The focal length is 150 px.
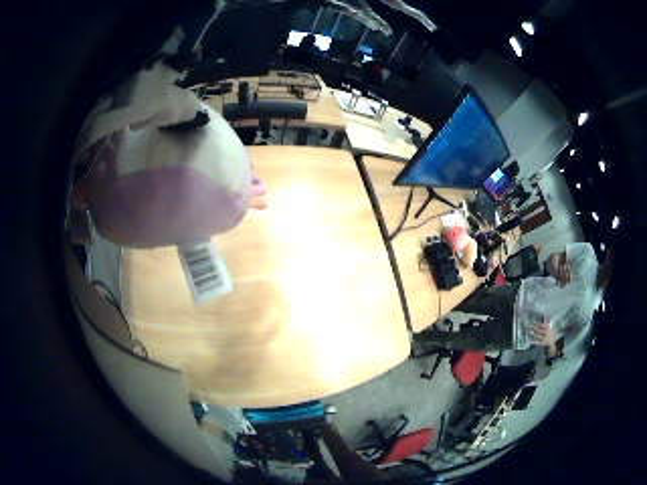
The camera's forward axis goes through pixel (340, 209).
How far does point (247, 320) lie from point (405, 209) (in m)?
0.66

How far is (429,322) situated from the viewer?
438 millimetres

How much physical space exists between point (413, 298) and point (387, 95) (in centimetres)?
185.0

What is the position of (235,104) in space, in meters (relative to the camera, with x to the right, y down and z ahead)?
(-0.341, -0.404, 0.354)

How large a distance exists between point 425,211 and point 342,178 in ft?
1.44

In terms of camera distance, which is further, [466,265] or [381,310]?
[466,265]

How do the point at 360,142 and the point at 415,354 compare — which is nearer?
the point at 360,142

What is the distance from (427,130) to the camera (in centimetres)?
123.6

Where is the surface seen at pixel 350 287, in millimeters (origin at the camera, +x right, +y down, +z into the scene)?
(33, 159, 370)

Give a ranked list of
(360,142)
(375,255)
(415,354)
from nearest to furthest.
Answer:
(375,255)
(360,142)
(415,354)

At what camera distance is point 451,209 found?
2.519ft

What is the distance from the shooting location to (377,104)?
41.61 inches

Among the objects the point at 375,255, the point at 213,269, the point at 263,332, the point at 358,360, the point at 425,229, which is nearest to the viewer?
the point at 213,269

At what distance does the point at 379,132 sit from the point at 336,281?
0.89 meters

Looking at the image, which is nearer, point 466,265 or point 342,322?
point 342,322

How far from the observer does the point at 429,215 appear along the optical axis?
0.66 m

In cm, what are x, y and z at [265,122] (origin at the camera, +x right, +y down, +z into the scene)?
(-25.2, -36.1, 43.6)

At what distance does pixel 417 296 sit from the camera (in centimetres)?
46.6

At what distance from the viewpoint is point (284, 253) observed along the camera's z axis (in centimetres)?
35.2

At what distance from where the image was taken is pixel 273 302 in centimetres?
30.1

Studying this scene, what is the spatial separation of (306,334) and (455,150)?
67.5 cm

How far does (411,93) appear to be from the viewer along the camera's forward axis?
41.17 inches

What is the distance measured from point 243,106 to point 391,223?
26.29 inches
